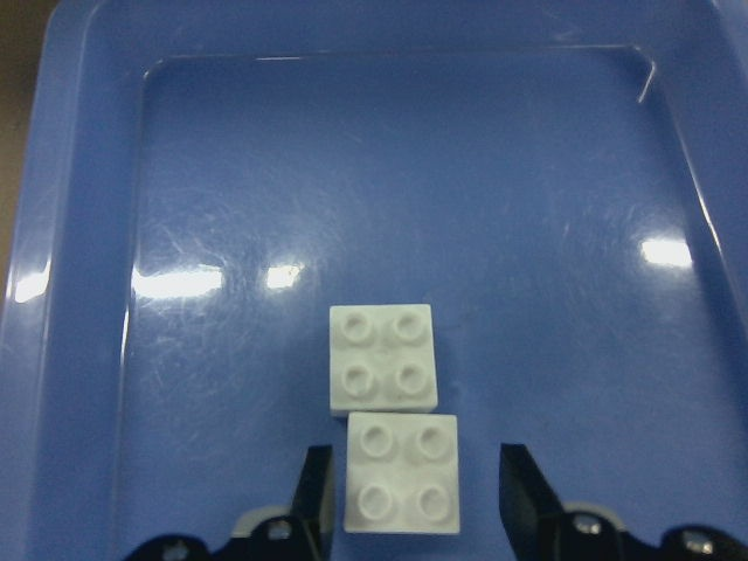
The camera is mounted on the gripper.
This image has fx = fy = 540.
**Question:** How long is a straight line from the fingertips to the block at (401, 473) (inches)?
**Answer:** 0.4 inches.

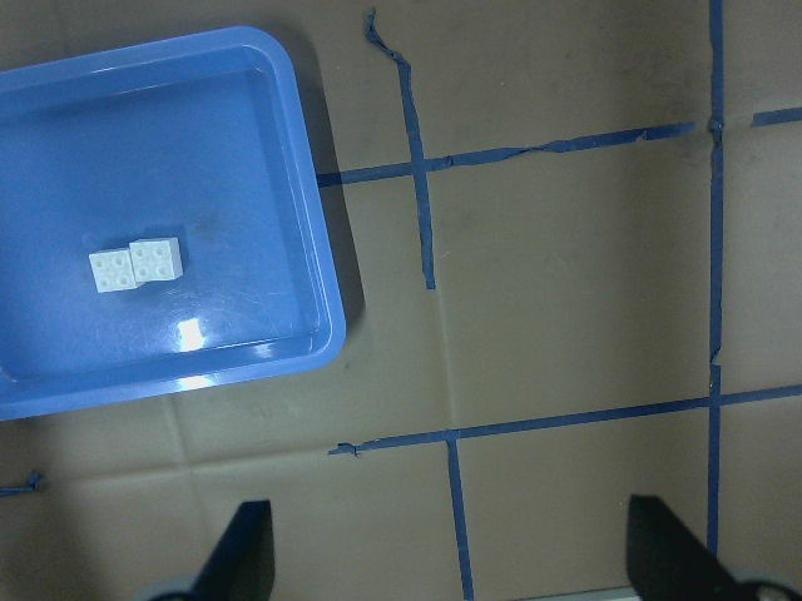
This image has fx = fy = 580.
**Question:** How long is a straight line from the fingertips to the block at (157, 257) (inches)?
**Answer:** 14.8 inches.

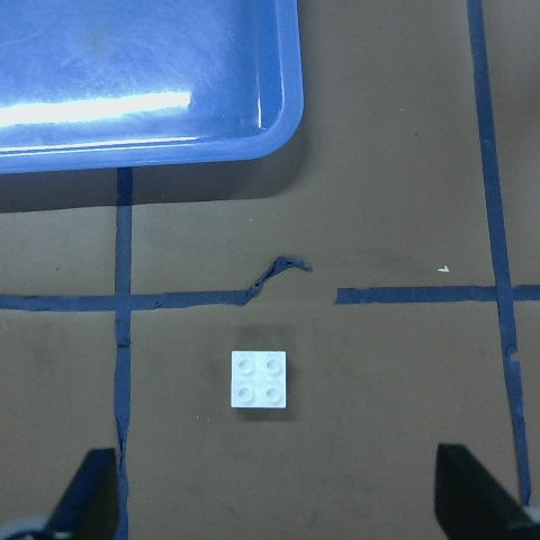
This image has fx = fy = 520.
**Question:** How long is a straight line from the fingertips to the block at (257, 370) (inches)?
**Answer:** 5.6 inches.

